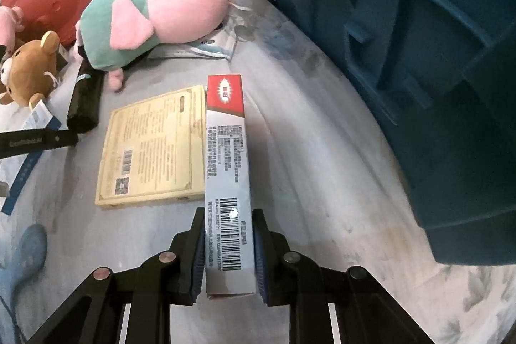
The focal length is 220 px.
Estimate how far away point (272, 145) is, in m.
0.162
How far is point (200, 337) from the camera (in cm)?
11.1
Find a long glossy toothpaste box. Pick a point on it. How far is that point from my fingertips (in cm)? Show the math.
Where the fingertips would meet: at (230, 217), depth ~ 12.9 cm
Long glossy toothpaste box: at (229, 164), depth ~ 11.5 cm
Ahead = object depth - fingertip depth = 11.5 - 12.9 = -1.4 cm
Right of the fingertips ~ -0.1 cm
Down from the fingertips ~ -3.3 cm
Distance = sqrt(ahead**2 + right**2 + down**2) = sqrt((-1.4)**2 + (-0.1)**2 + (-3.3)**2) = 3.6 cm
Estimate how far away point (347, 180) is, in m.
0.138
